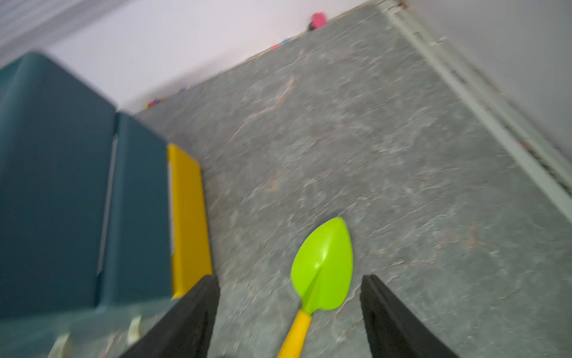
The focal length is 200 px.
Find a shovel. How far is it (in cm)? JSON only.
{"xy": [322, 264], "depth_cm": 25.5}
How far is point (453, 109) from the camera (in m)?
0.300
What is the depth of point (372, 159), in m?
0.299
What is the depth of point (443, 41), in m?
0.375
